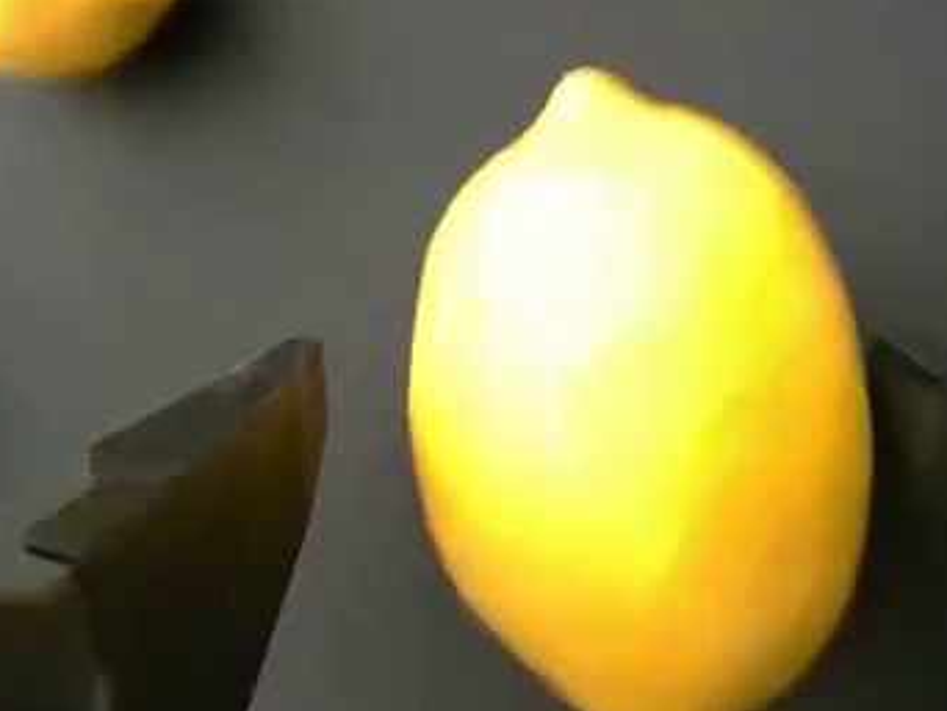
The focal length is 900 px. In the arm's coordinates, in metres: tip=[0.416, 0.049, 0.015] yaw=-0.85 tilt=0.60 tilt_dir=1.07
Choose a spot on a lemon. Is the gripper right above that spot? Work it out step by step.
Lemon: pixel (638, 402)
Going straight down, the gripper lands at: (591, 386)
Gap right in the picture ≈ 0.009 m
Gap up in the picture ≈ -0.002 m
Picture right, in the arm's axes = (cos(yaw), sin(yaw)) = (cos(-0.85), sin(-0.85)) = (0.660, -0.751)
Picture up, in the arm's axes = (-sin(yaw), cos(yaw)) = (0.751, 0.660)
Move = gap right × picture right + gap up × picture up = 0.009 × (0.660, -0.751) + (-0.002) × (0.751, 0.660) = (0.004, -0.008) m
Goal = tip + move = (0.416, 0.049) + (0.004, -0.008) = (0.420, 0.041) m
Length of the move = √(0.004² + (-0.008)²) = 0.009 m
Lined up (within 0.02 m)? 0.009 < 0.02, so yes
